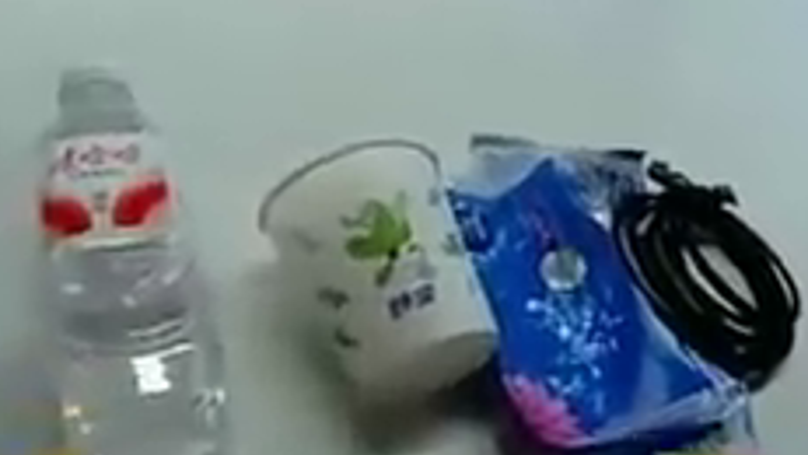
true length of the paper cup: 0.089 m.
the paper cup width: 0.058 m.
